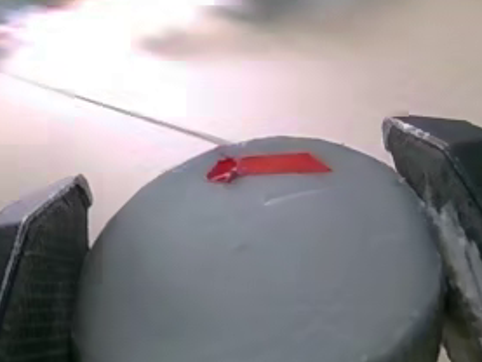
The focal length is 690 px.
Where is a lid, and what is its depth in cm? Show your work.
Location: (260, 310)
Edge pixels: (83, 359), (439, 257)
Size in the image = sqrt((439 - 83)^2 + (359 - 257)^2) = 370 px
True size ≈ 4.2 cm
Depth = focal length * true size / size in the image = 690 * 4.2 / 370 = 7.8 cm
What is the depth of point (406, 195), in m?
0.086
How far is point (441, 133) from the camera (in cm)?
8.4
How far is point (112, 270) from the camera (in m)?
0.087
